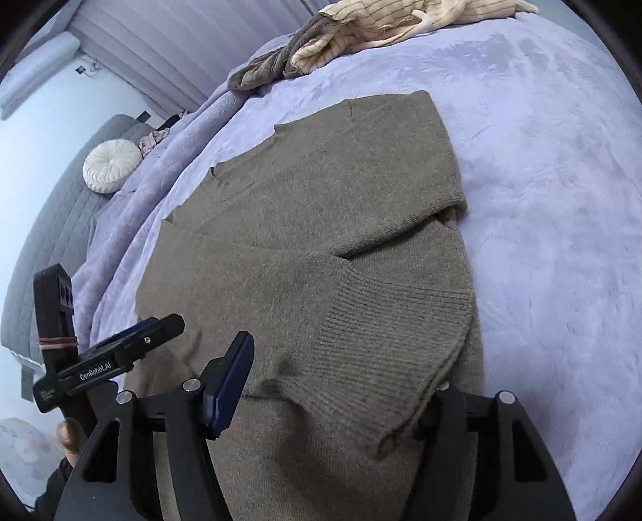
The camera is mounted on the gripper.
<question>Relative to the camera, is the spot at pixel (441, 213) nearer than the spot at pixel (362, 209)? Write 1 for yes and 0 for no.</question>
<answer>1</answer>
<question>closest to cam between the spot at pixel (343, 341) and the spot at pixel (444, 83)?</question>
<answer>The spot at pixel (343, 341)</answer>
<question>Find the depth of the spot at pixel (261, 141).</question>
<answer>Approximately 32.0 centimetres</answer>
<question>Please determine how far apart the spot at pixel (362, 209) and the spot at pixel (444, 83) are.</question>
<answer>Approximately 19.4 centimetres</answer>
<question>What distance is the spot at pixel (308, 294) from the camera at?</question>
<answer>Approximately 15.6 centimetres</answer>
